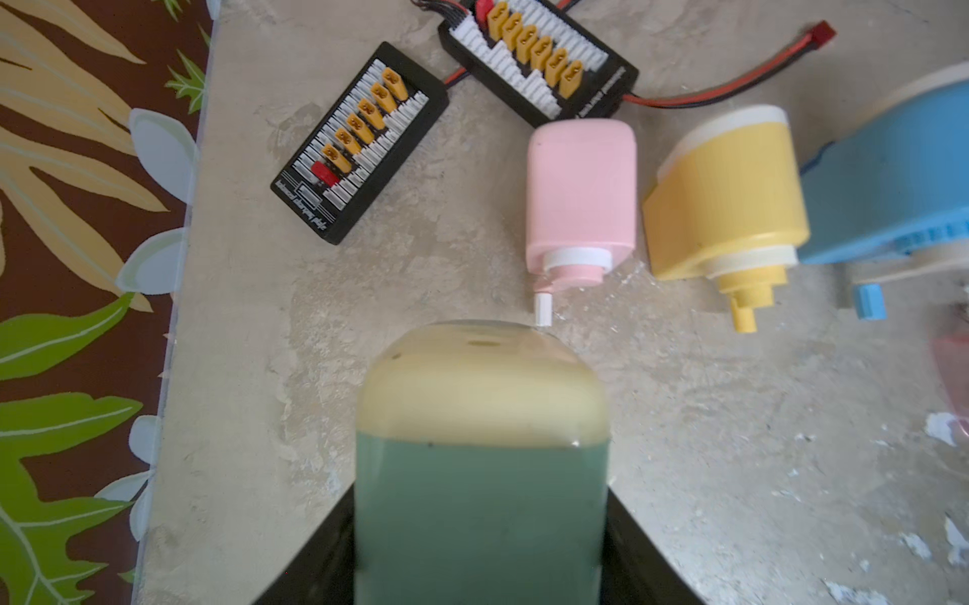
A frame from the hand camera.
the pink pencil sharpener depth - 16 centimetres
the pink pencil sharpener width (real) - 5 centimetres
